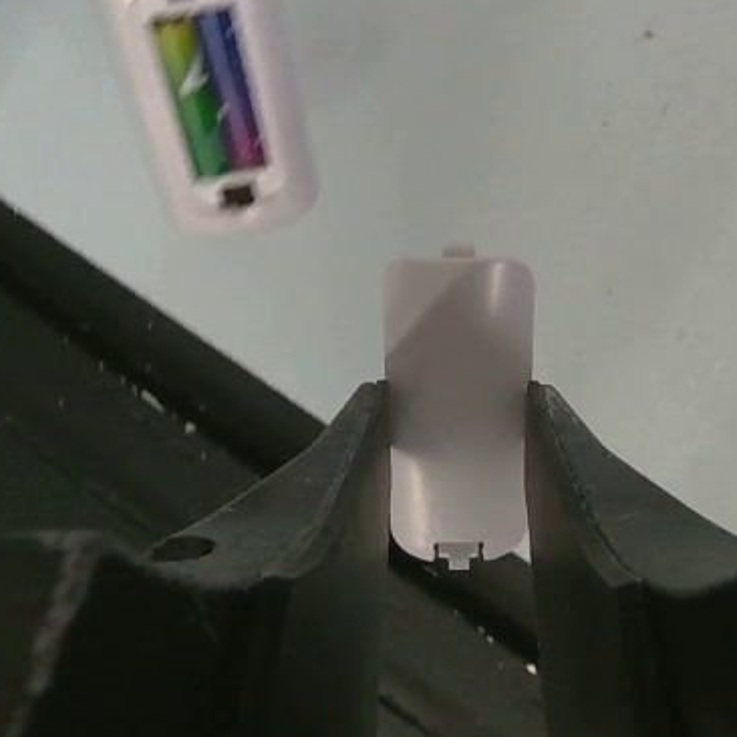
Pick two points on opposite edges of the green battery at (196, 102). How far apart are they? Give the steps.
Actual size ≈ 4.2 cm
Edges: (171, 19), (218, 175)
Size in pixels = √((218 - 171)² + (175 - 19)²) = 163 px
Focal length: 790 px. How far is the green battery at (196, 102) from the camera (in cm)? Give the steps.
Depth = focal length · actual size / size in pixels = 790 · 4.2 / 163 = 20.4 cm
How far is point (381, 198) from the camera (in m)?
0.396
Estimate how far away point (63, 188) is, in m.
0.416
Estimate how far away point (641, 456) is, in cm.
38.4
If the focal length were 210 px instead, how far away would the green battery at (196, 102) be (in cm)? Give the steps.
Depth = focal length · actual size / size in pixels = 210 · 4.2 / 163 = 5.4 cm
